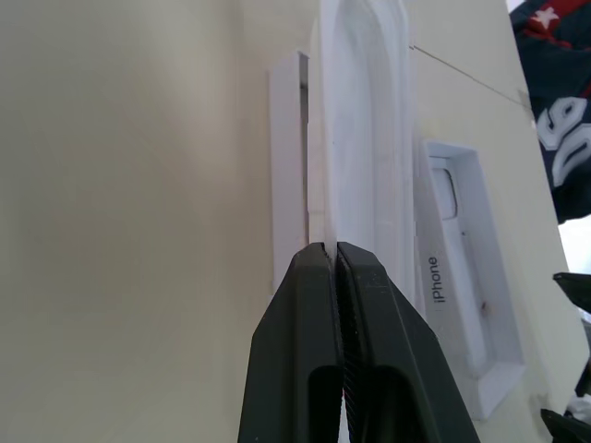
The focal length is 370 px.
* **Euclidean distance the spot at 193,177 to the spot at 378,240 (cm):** 7.9
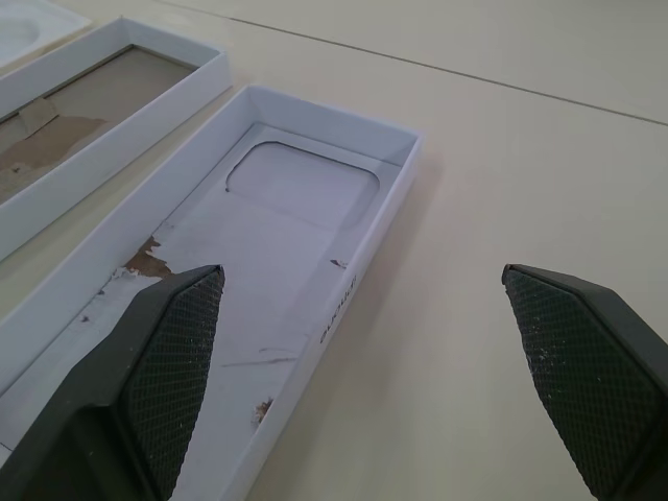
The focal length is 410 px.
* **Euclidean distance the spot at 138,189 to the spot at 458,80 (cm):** 22.6
